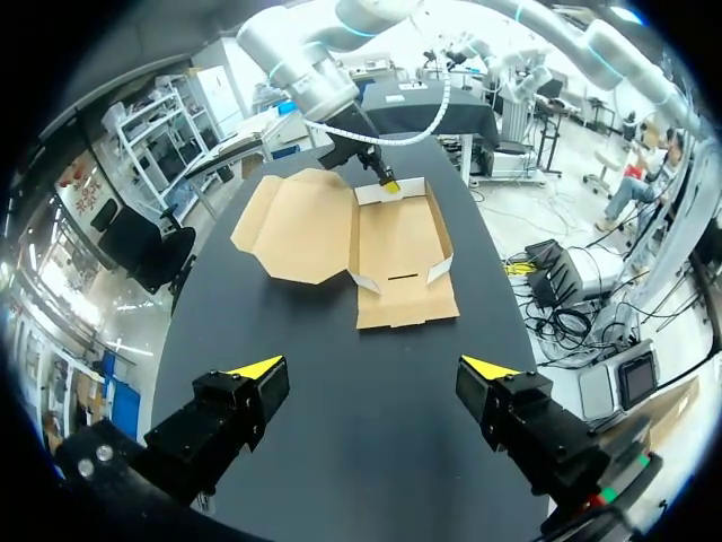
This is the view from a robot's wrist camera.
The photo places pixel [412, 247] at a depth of 396 mm.
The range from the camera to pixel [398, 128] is 1062 mm.
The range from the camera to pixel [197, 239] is 1960 mm.
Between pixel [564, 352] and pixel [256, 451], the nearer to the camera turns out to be pixel [256, 451].
